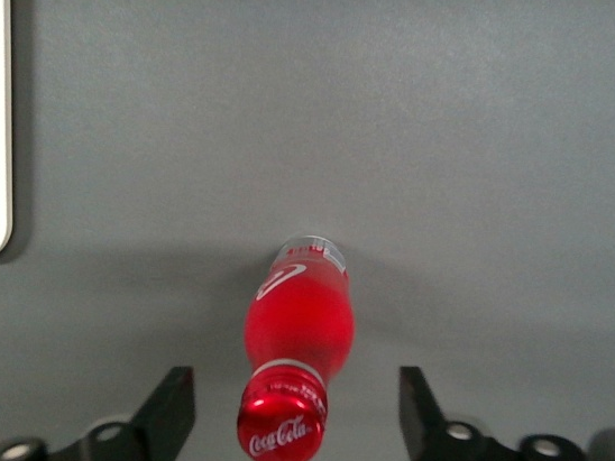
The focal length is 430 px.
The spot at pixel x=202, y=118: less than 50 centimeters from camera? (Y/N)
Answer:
Y
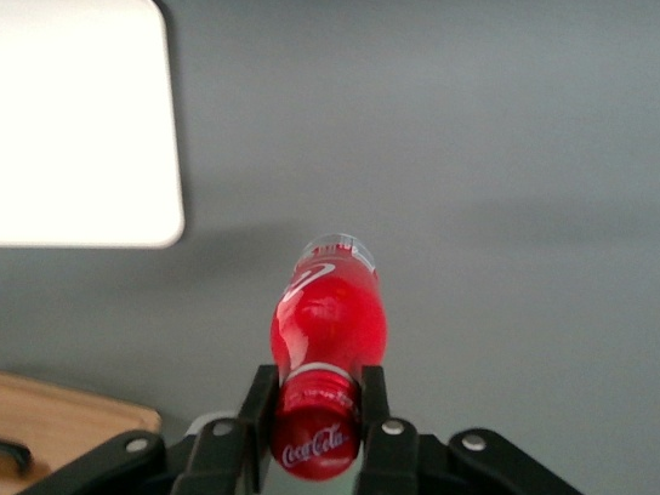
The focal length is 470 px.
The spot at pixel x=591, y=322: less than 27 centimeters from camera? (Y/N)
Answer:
N
